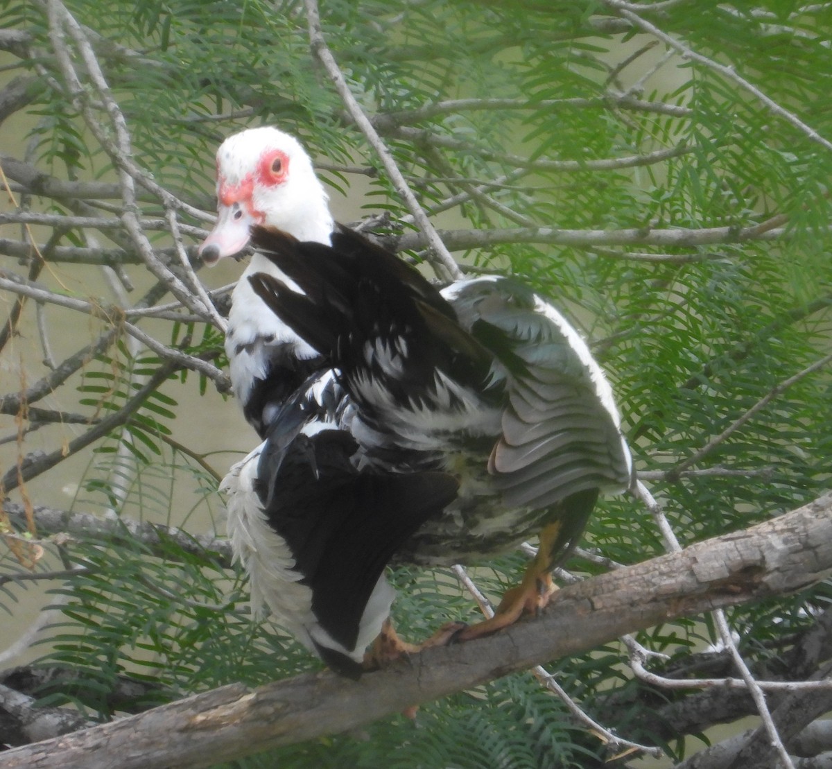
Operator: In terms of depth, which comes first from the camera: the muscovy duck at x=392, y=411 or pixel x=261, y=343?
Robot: The muscovy duck at x=392, y=411.
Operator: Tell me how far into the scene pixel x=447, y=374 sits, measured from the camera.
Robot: Approximately 102.5 cm.
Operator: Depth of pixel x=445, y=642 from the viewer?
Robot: Approximately 121.8 cm.
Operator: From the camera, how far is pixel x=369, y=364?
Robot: Approximately 101.3 cm.
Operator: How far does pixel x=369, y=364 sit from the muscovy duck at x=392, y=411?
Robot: Approximately 4.8 cm.
